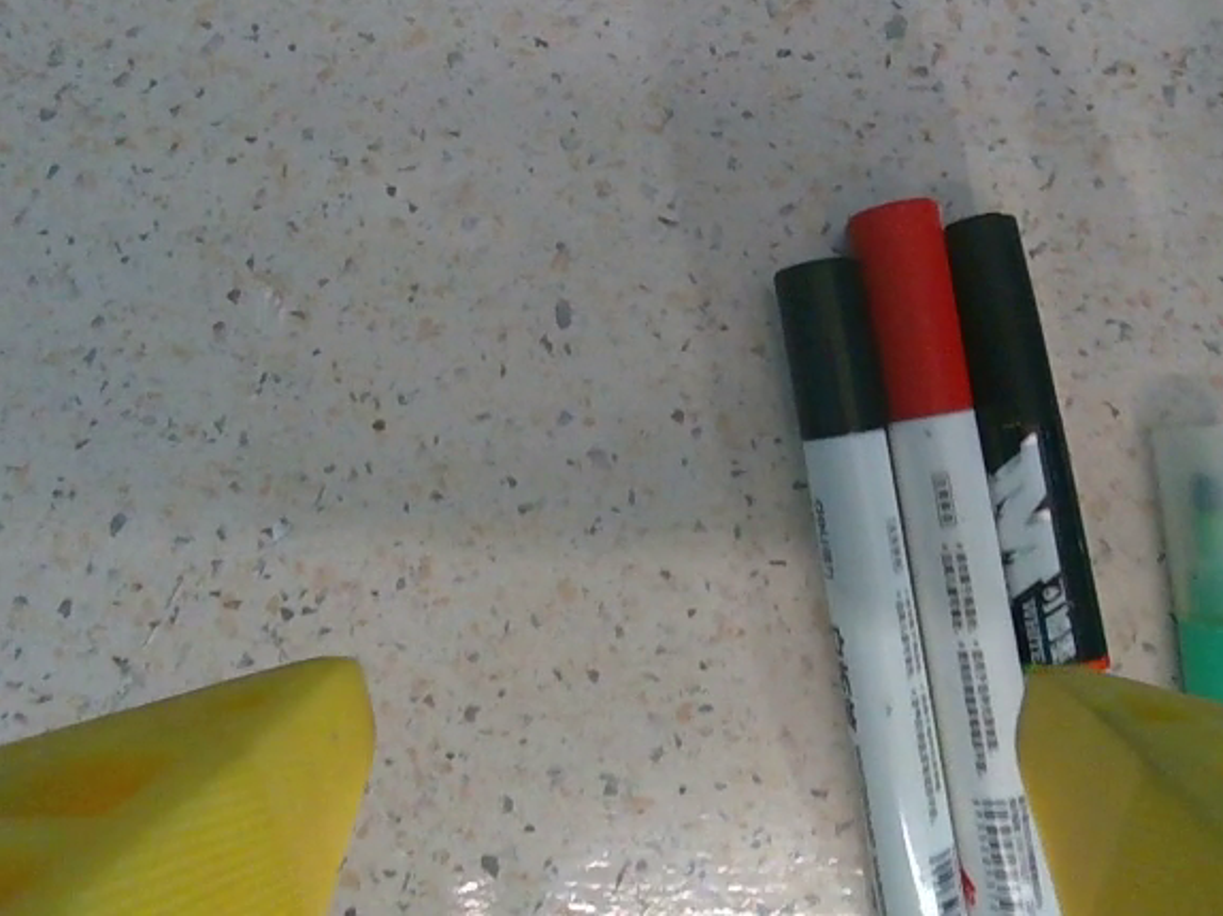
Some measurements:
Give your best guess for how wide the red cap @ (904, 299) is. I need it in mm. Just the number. 15
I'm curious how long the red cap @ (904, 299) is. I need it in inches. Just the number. 1.5
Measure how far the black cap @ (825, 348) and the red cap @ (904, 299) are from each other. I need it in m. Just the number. 0.016
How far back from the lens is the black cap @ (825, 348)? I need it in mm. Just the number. 144
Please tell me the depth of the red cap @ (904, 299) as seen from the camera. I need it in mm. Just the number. 144
